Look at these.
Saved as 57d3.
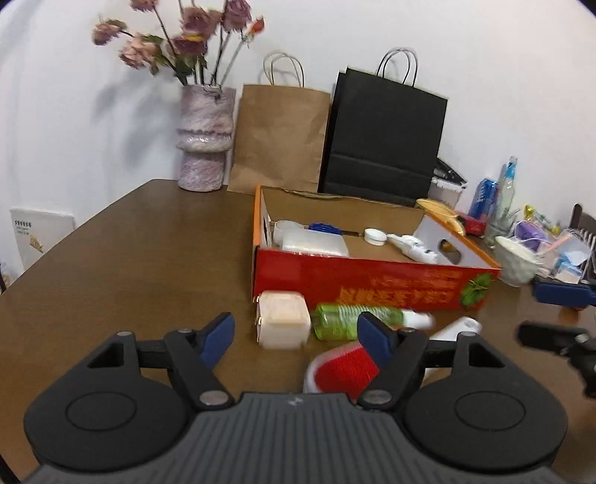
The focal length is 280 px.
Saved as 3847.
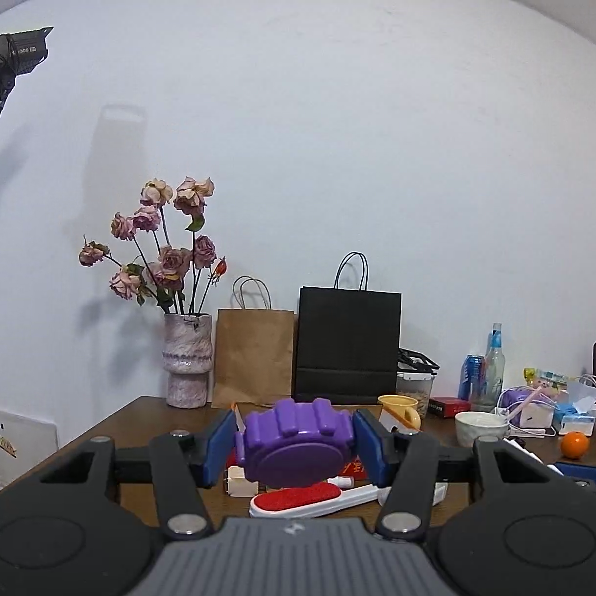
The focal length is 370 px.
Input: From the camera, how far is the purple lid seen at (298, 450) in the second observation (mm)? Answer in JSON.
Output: {"value_mm": 128}
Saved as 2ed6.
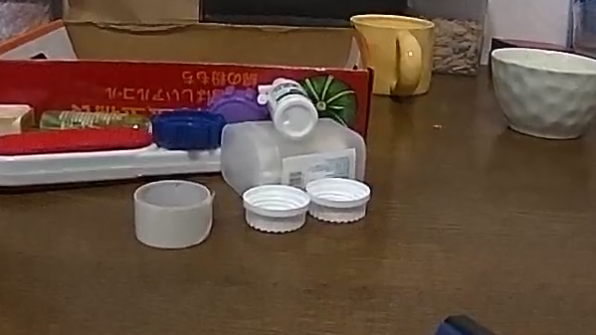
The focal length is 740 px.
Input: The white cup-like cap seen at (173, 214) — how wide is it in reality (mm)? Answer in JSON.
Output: {"value_mm": 46}
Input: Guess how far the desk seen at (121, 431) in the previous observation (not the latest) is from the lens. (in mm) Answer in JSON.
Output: {"value_mm": 670}
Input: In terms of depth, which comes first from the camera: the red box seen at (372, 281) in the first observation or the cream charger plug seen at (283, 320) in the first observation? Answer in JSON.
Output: {"value": "cream charger plug"}
